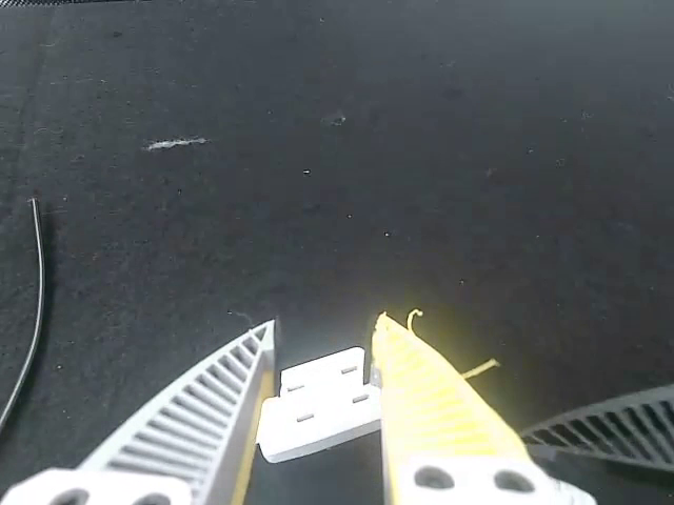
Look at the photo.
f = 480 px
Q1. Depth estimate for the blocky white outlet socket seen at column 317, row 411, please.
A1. 17.7 cm

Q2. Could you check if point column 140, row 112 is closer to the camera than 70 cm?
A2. yes

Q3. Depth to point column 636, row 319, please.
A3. 23.3 cm

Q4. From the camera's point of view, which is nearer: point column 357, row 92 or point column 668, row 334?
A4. point column 668, row 334

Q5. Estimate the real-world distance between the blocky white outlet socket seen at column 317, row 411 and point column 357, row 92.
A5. 22.5 cm

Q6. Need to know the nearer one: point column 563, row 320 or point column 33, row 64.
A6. point column 563, row 320

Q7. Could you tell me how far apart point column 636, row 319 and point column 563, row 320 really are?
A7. 3.7 cm

